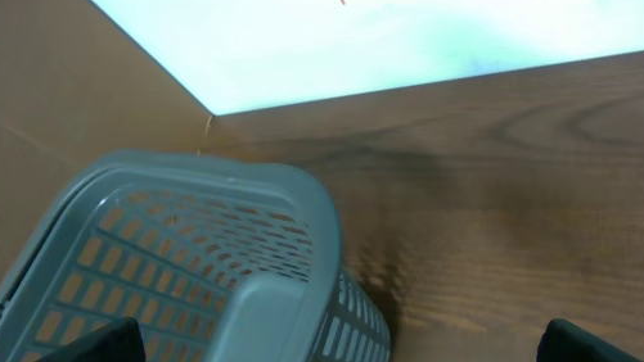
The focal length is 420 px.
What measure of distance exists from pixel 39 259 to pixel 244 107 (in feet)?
1.526

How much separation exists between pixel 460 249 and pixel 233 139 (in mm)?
453

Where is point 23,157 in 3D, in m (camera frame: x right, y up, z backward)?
(-0.372, 0.029, -0.531)

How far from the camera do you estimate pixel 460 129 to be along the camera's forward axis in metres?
0.560

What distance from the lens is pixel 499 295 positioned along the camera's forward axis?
438mm

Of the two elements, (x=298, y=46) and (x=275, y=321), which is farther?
(x=298, y=46)

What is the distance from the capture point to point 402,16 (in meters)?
0.531

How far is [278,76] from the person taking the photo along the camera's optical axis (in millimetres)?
681

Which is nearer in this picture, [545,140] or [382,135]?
[545,140]

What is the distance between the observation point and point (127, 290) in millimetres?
436

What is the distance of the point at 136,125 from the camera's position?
2.216 ft

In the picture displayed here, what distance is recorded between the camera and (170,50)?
0.680m

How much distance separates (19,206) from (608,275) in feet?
2.215

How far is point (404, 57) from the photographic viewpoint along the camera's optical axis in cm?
59.1

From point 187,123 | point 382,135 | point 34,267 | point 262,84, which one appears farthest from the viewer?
point 187,123

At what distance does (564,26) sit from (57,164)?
67.0 cm

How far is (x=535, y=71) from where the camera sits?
0.552 meters

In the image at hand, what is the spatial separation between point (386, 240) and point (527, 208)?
172 mm

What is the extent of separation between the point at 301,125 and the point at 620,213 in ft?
1.511

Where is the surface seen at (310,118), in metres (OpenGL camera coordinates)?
(-0.018, 0.103, -0.696)

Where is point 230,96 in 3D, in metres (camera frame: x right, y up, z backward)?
(-0.162, 0.150, -0.755)

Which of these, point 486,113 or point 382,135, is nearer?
point 486,113

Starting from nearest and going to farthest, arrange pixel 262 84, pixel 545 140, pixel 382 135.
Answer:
pixel 545 140 → pixel 382 135 → pixel 262 84
